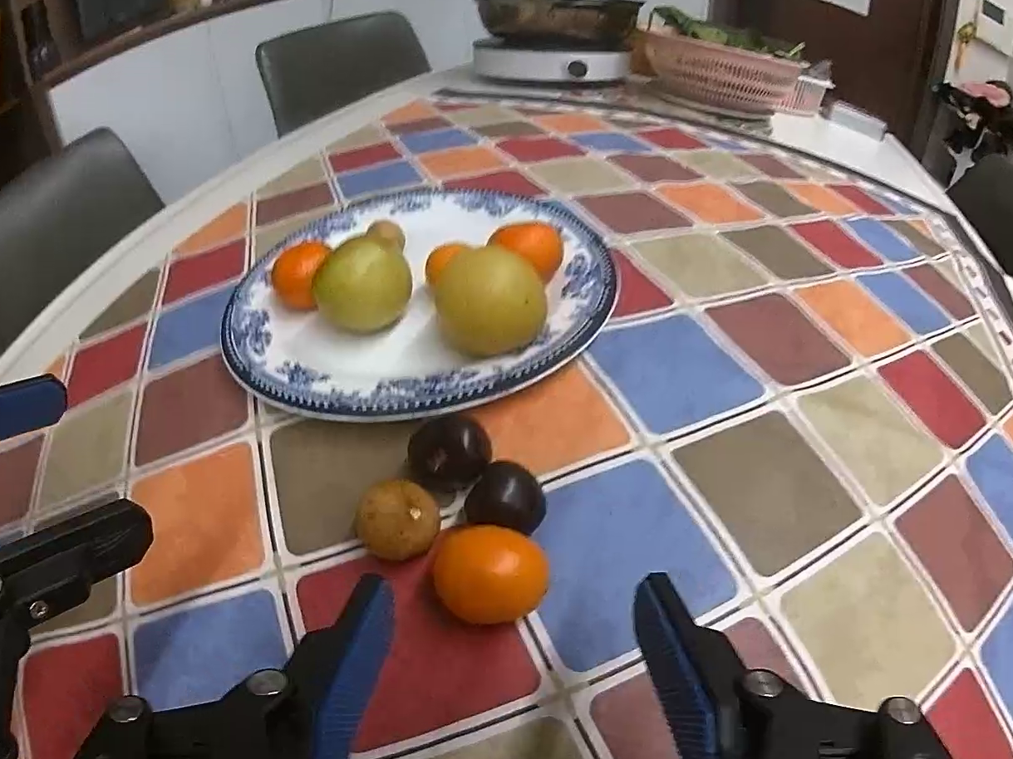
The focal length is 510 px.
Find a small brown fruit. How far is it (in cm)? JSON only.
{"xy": [397, 520], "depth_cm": 15.8}
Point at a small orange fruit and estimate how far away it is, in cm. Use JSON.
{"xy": [300, 261], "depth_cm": 24.0}
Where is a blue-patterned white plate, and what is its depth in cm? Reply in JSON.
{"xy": [319, 370], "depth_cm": 22.3}
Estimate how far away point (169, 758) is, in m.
0.06
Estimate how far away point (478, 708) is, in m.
0.14
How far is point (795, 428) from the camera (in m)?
0.21
